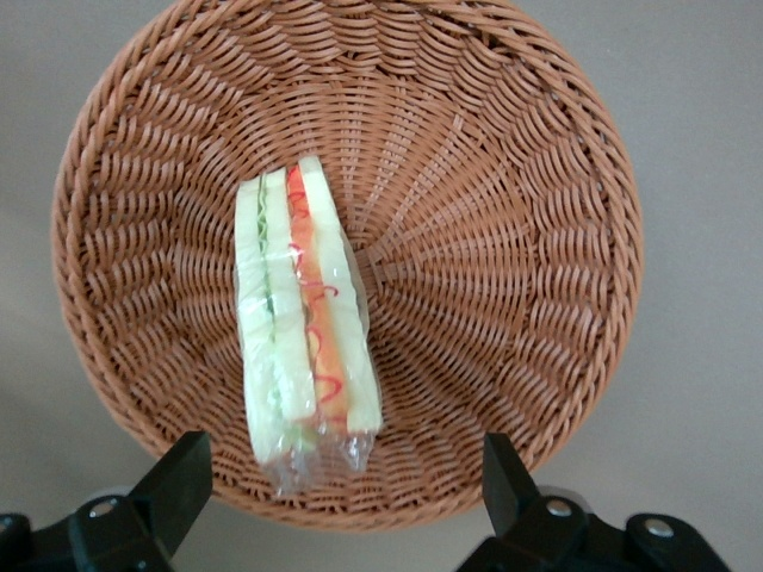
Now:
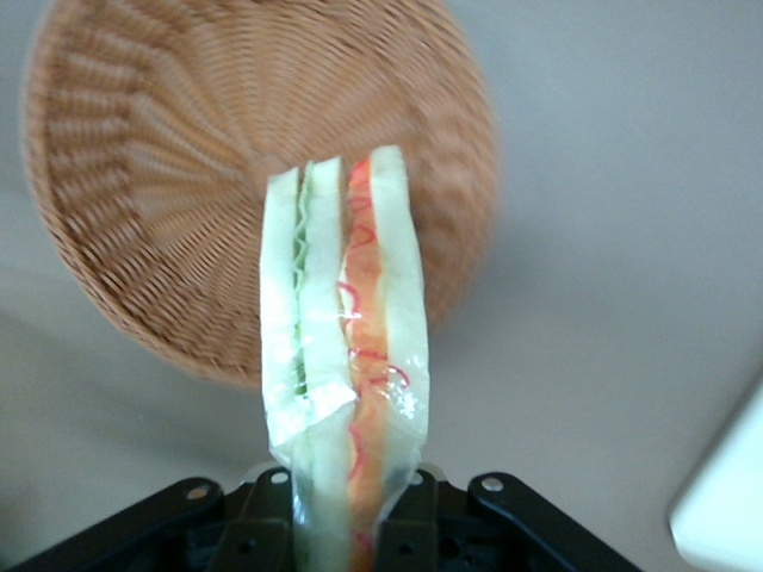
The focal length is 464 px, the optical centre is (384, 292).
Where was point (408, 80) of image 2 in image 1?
[536, 195]
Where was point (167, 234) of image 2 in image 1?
[203, 306]
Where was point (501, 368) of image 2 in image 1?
hidden
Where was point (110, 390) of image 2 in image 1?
[73, 472]
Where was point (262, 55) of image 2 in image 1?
[374, 131]
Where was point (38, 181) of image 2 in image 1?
[67, 225]
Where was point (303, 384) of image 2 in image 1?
moved
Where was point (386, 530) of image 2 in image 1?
on the gripper
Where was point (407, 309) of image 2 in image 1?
moved
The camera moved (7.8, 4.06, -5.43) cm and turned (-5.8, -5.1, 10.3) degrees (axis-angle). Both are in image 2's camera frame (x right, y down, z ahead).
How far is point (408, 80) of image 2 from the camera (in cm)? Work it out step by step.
Same point in image 1: (536, 195)
Lens distortion: small
With the camera's turn undone = (536, 195) rotated by (5.8, 5.1, -10.3) degrees = (563, 109)
Parallax in x = 563 − 408 = 155 px
Pixels from centre = 563 − 384 = 179 px
Depth = (focal length × move right − pixels from centre × move ahead) / parallax = (464 × 7.8 − 179 × (-5.43)) / 155 = (3619.2 − (-971.97)) / 155 = 4591.17 / 155 = 29.6 cm
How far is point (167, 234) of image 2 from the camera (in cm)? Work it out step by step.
Same point in image 1: (203, 306)
Lens distortion: small
With the camera's turn undone = (203, 306) rotated by (5.8, 5.1, -10.3) degrees = (250, 287)
Parallax in x = 250 − 167 = 83 px
Pixels from centre = 250 − 384 = -134 px
Depth = (focal length × move right − pixels from centre × move ahead) / parallax = (464 × 7.8 − (-134) × (-5.43)) / 83 = (3619.2 − 727.62) / 83 = 2891.58 / 83 = 34.8 cm
